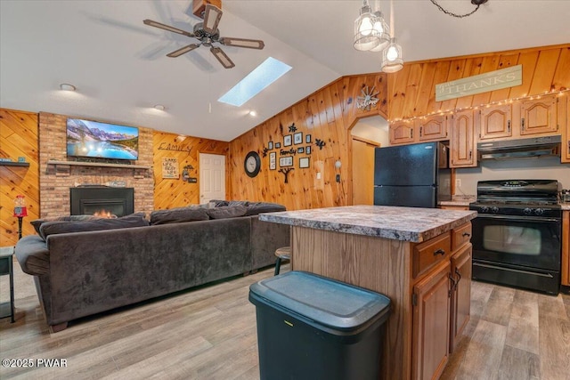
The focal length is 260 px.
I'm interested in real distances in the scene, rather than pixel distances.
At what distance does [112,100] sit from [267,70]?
2850 mm

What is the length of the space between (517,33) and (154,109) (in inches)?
224

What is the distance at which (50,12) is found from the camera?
9.68 feet

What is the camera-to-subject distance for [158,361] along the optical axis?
1.71 meters

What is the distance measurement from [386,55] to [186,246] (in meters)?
2.54

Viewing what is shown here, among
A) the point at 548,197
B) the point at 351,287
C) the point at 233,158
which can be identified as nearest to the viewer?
the point at 351,287

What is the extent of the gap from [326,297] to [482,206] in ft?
9.47

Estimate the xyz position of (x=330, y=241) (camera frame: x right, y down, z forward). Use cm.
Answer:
(23, 26, 131)

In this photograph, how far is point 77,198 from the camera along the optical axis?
5.04 metres

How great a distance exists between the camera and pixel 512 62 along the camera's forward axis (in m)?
3.18

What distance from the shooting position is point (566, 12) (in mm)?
2379

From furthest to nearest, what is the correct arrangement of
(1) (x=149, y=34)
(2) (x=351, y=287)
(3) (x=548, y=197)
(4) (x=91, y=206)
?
(4) (x=91, y=206) → (1) (x=149, y=34) → (3) (x=548, y=197) → (2) (x=351, y=287)

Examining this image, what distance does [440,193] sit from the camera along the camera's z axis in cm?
343

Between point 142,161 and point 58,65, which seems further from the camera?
point 142,161

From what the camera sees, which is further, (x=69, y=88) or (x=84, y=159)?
(x=84, y=159)

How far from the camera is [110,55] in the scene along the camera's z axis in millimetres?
3699

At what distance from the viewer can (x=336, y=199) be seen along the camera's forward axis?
5.13 meters

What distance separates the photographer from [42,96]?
4.31m

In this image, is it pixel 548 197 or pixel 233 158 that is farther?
pixel 233 158

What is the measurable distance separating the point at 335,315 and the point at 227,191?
7.08 m

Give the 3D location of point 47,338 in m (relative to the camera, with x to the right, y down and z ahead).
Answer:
(-1.78, 1.12, 1.98)

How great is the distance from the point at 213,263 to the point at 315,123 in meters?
3.71

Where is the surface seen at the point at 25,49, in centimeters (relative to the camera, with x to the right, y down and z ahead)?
(-330, -179, 335)
